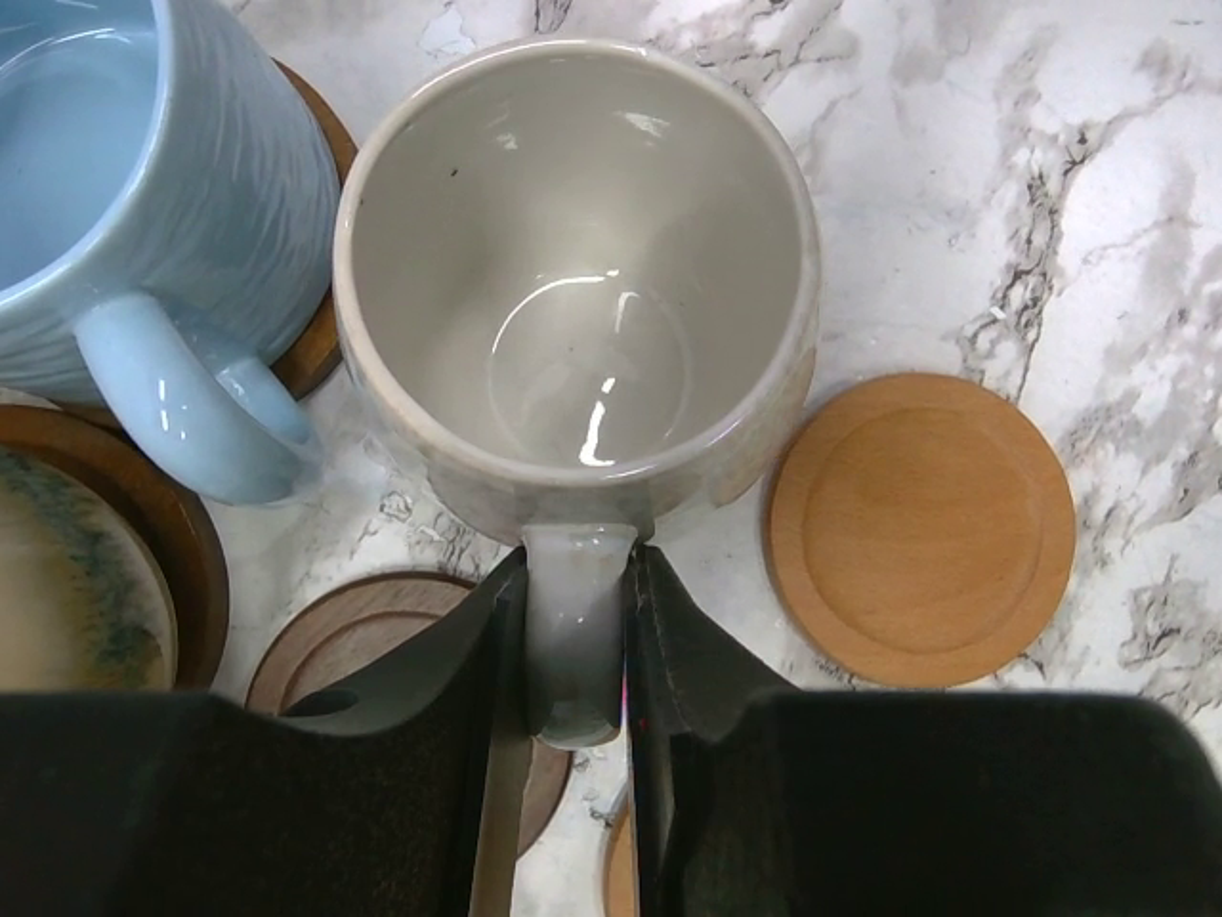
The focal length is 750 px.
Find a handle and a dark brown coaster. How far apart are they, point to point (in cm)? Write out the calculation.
Handle: pixel (205, 409), depth ≈ 13.0 cm
Dark brown coaster: pixel (163, 514), depth ≈ 19.8 cm
Difference across the image ≈ 5.4 cm
Depth difference = 19.8 − 13.0 = 6.8 cm
Straight-line distance = √(difference across the image² + depth difference²) = √(5.4² + 6.8²) = 8.7 cm
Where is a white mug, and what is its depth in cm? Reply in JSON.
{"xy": [579, 237], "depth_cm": 16.4}
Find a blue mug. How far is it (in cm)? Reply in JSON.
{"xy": [172, 186], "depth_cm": 12.5}
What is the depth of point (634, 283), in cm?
17.4
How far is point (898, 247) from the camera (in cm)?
22.0
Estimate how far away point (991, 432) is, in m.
0.213
